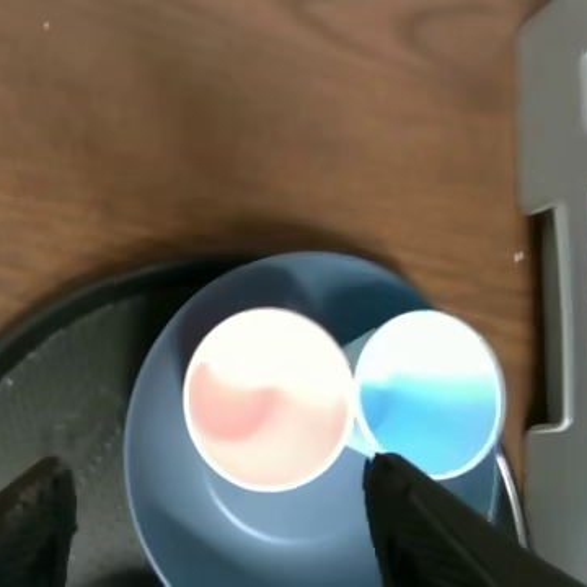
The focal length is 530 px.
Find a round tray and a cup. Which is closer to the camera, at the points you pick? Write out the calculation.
Round tray: pixel (31, 405), depth ≈ 28.9 cm
Cup: pixel (268, 383), depth ≈ 25.1 cm
Depths: 25.1 < 28.9
Answer: cup
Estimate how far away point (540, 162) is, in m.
0.374
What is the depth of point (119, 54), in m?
0.344
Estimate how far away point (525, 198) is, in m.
0.381
